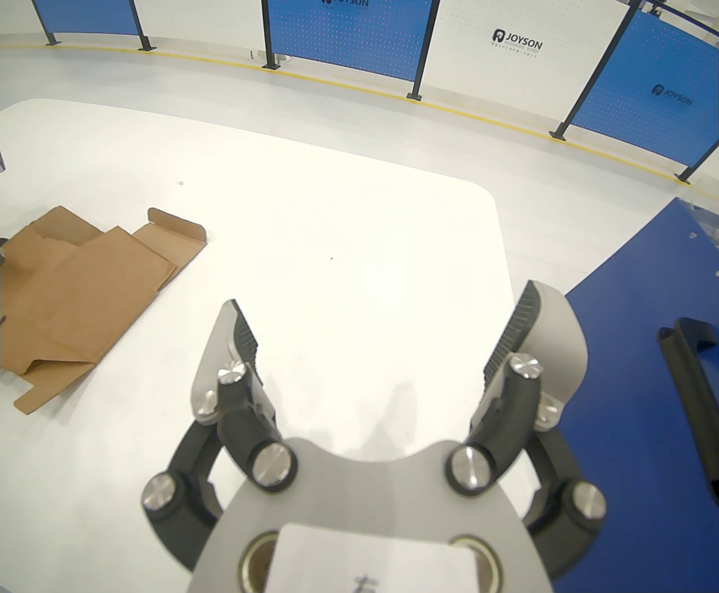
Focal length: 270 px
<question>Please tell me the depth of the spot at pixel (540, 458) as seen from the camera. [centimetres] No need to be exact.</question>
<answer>I'd say 7 cm.</answer>
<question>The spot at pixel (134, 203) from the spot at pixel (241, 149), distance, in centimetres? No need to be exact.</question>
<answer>About 19 cm apart.</answer>
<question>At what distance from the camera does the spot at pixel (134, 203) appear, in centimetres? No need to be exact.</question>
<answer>Looks like 34 cm.</answer>
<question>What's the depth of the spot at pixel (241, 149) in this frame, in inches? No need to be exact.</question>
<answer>It's roughly 18 in from the lens.</answer>
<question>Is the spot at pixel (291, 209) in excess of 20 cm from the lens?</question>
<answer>Yes.</answer>
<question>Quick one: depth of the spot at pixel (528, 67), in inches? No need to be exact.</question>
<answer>Close to 91 in.</answer>
